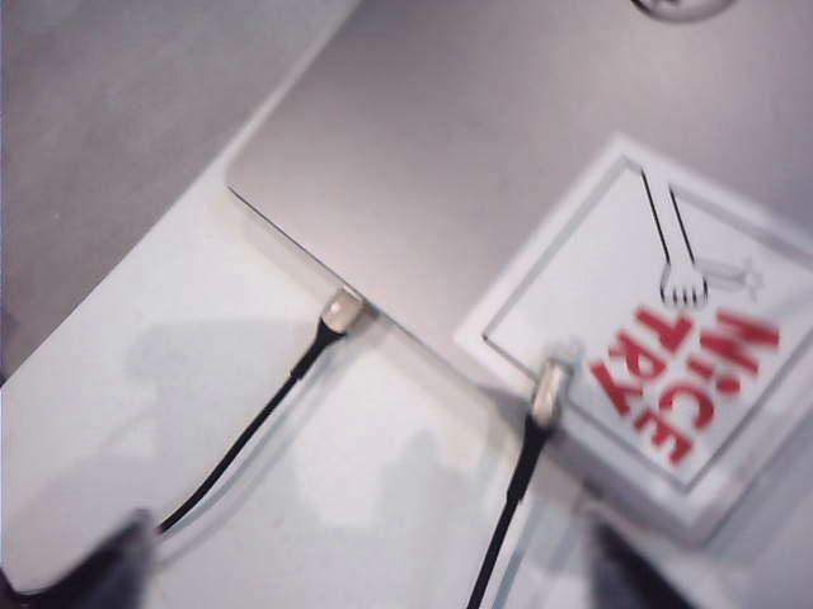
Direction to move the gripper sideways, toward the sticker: right.
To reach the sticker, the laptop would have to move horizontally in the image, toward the right.
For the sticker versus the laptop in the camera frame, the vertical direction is down.
